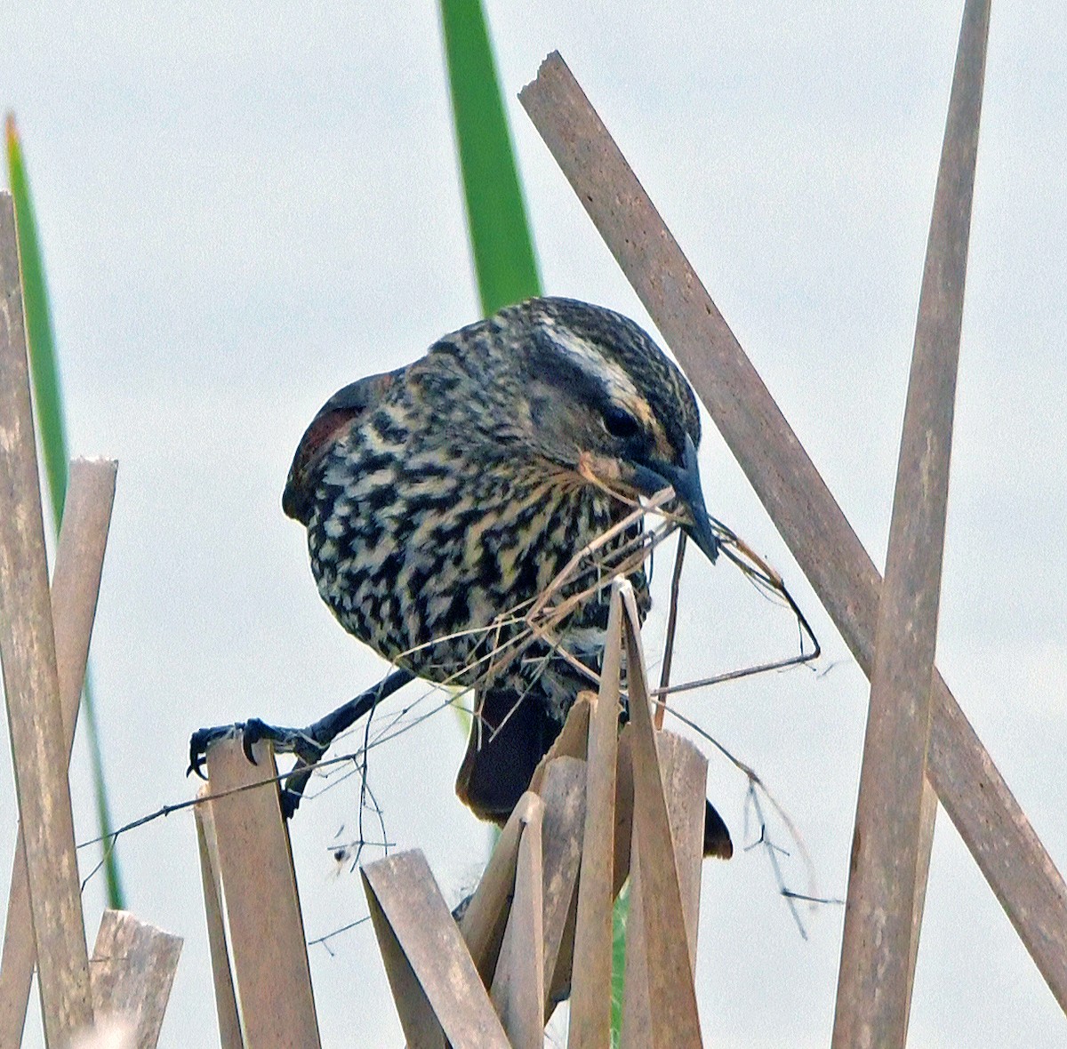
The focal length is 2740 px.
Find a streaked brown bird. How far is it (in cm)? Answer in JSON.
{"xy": [490, 521], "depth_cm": 49.4}
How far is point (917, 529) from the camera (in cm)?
34.8
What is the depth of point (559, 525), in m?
0.496
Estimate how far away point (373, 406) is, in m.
0.526
